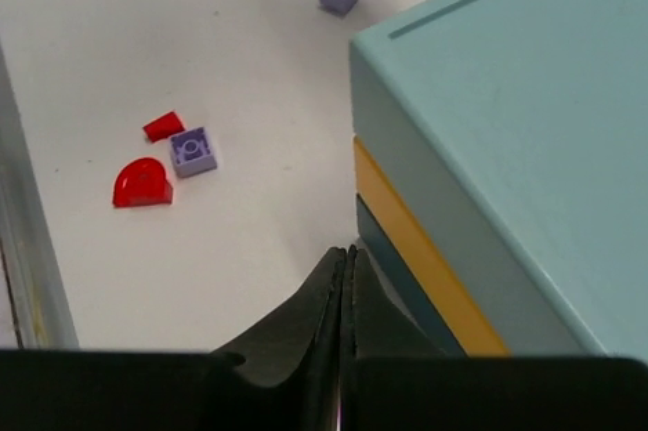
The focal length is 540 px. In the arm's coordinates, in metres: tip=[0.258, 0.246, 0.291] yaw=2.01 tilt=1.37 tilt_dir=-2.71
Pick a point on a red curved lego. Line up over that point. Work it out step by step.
Red curved lego: at (141, 183)
Where the gripper would land: (355, 400)
Offset right in the image ≈ -0.184 m
Offset up in the image ≈ 0.169 m
Image right, in the arm's axes = (cos(yaw), sin(yaw)) = (cos(2.01), sin(2.01)) = (-0.425, 0.905)
Image up, in the arm's axes = (-sin(yaw), cos(yaw)) = (-0.905, -0.425)
Move = offset right × image right + offset up × image up = -0.184 × (-0.425, 0.905) + 0.169 × (-0.905, -0.425) = (-0.075, -0.238) m
Target = tip + move = (0.258, 0.246) + (-0.075, -0.238) = (0.183, 0.008) m
Distance to move = √((-0.075)² + (-0.238)²) = 0.250 m
Lined up before moving (within 0.02 m)? 0.250 ≥ 0.02, so no
